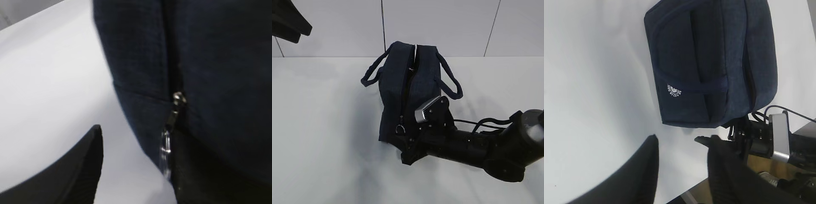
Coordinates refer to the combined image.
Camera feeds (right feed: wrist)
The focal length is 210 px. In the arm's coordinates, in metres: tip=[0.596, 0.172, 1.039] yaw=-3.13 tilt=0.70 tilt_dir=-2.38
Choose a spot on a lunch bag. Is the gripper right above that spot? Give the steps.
Lunch bag: at (713, 59)
Going straight down, the gripper lands at: (595, 127)
Error right in the image ≈ 0.121 m
Error up in the image ≈ 0.100 m
Image right, in the arm's axes = (cos(yaw), sin(yaw)) = (cos(-3.13), sin(-3.13)) = (-1.000, -0.012)
Image up, in the arm's axes = (-sin(yaw), cos(yaw)) = (0.012, -1.000)
Move = error right × image right + error up × image up = 0.121 × (-1.000, -0.012) + 0.100 × (0.012, -1.000) = (-0.120, -0.101) m
Goal = tip + move = (0.596, 0.172) + (-0.120, -0.101) = (0.476, 0.071) m
Length of the move = √((-0.120)² + (-0.101)²) = 0.157 m
Lined up (within 0.02 m)? 0.157 ≥ 0.02, so no
